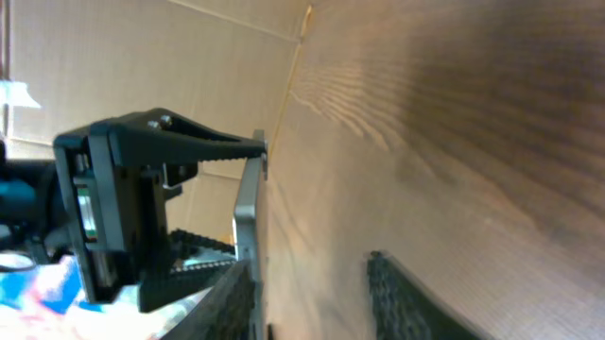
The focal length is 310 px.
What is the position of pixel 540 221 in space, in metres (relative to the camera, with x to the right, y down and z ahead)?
(0.130, 0.029, 0.164)

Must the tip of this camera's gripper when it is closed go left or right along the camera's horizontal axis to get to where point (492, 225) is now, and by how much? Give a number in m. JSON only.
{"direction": "right", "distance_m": 0.120}

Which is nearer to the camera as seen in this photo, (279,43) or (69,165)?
(69,165)

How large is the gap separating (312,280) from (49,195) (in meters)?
0.333

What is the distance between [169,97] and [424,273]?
26.89 inches

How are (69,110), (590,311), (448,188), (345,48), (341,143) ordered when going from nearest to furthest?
(590,311)
(448,188)
(341,143)
(345,48)
(69,110)

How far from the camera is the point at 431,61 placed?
0.901 feet

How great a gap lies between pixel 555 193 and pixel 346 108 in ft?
0.962

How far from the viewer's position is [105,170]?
0.144m

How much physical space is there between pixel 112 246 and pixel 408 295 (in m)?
0.147

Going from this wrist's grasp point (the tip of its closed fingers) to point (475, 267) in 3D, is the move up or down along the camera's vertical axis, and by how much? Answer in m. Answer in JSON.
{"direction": "down", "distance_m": 0.029}

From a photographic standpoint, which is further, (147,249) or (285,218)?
(285,218)

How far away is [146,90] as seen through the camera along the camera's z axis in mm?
709

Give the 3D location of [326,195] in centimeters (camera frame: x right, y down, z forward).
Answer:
(3.8, 3.9, 43.2)

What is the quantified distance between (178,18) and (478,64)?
659 millimetres

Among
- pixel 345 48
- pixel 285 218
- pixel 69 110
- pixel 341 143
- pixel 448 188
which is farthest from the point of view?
pixel 69 110

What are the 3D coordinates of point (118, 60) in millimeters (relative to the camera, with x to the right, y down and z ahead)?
(-403, -240, 677)

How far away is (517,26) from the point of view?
199 mm

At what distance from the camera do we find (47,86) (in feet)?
2.181

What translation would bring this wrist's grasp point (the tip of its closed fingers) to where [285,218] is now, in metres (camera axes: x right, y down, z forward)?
(-0.028, 0.062, 0.500)

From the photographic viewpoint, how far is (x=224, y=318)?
7.6 cm

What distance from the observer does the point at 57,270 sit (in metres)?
0.819

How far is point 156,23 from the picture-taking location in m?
0.671

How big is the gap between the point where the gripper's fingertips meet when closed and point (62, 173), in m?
0.126

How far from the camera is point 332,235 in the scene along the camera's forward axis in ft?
1.287

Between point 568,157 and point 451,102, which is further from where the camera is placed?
point 451,102

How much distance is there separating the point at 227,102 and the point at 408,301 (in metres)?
0.743
